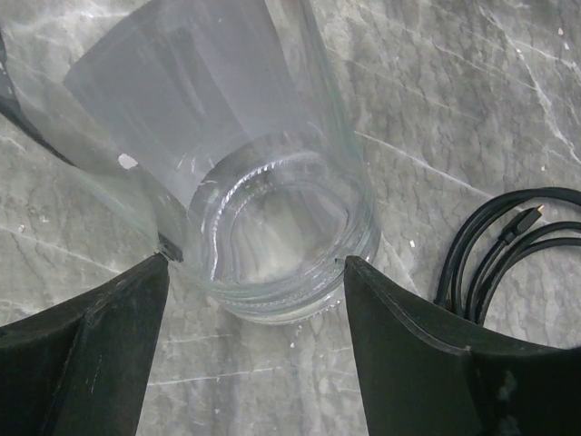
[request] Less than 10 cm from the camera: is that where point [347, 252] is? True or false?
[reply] False
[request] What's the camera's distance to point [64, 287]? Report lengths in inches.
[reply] ~8.1 in
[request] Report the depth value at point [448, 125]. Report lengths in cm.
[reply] ~25.5 cm
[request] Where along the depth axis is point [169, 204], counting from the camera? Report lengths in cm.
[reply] ~21.3 cm
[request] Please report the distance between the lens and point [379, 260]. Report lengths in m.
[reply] ~0.244 m
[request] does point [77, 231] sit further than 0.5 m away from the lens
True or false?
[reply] False
